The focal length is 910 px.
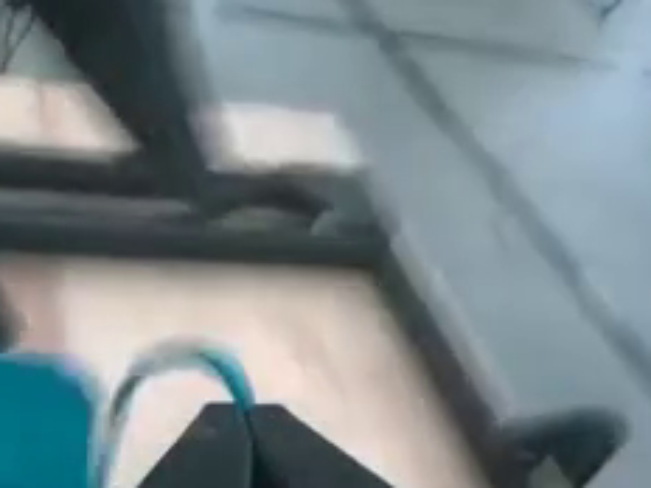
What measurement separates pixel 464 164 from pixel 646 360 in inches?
31.19

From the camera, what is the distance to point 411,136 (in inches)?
109.61

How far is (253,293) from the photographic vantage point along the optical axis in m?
0.502

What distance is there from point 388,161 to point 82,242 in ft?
7.179

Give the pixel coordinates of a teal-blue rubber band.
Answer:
(228,368)

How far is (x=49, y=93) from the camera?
1.922 ft

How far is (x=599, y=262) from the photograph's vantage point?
2.556m

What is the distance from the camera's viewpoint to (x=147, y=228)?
1.603 feet

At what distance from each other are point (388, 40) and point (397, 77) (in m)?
0.257

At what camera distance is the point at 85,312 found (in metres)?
0.442

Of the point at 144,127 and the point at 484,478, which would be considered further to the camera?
the point at 484,478

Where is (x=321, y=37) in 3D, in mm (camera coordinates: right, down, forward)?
(-29, -698, 3165)

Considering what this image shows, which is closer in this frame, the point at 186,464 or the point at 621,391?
the point at 186,464

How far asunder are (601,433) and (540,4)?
3.858 metres

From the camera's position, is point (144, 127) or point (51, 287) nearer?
point (144, 127)

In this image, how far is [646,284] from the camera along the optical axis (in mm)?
2541

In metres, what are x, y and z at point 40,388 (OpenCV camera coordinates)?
(-0.102, 0.052, 0.312)

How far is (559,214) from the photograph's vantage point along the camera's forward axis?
8.856 ft
